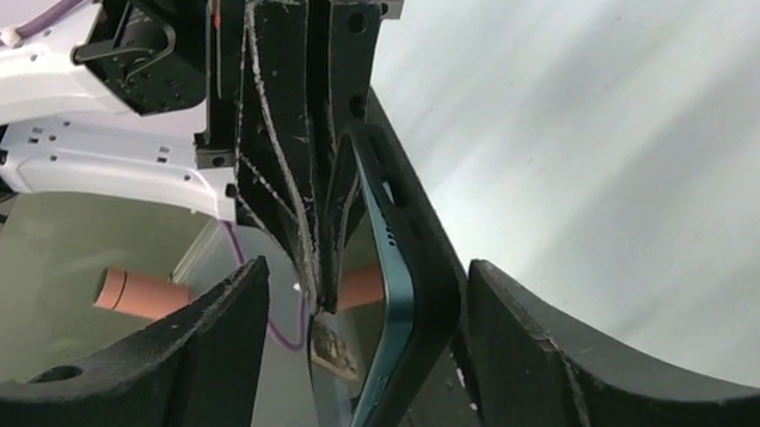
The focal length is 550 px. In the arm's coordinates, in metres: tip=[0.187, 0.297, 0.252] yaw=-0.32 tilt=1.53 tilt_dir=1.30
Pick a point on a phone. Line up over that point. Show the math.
Phone: pixel (377, 347)
Spot straight below the gripper: (725, 413)
Gap right in the picture ≈ -0.006 m
Gap up in the picture ≈ -0.019 m, ignoring height (the point only appears above the landing spot because of the viewpoint)
Picture right, in the arm's axes = (cos(yaw), sin(yaw)) = (cos(-0.32), sin(-0.32)) = (0.949, -0.315)
Picture up, in the arm's axes = (-sin(yaw), cos(yaw)) = (0.315, 0.949)
Move = gap right × picture right + gap up × picture up = -0.006 × (0.949, -0.315) + (-0.019) × (0.315, 0.949) = (-0.012, -0.016) m
New position = tip + move = (0.187, 0.297) + (-0.012, -0.016) = (0.175, 0.281) m
Length of the move = √((-0.012)² + (-0.016)²) = 0.02000 m
Already lined up (within 0.02 m)? 0.02000 ≥ 0.02, so no
